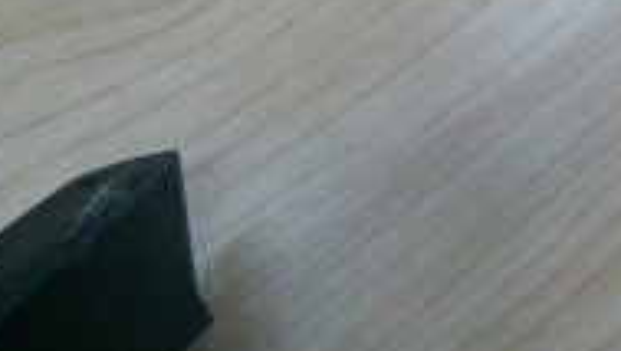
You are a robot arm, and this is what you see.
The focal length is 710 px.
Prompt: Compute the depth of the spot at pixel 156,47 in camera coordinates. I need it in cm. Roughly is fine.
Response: 12

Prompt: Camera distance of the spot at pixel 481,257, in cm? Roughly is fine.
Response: 10

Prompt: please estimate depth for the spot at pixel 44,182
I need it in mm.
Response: 116

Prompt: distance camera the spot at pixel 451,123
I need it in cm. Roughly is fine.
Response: 11

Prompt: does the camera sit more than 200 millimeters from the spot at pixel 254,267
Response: No.

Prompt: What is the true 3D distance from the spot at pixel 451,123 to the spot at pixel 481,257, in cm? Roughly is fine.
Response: 2

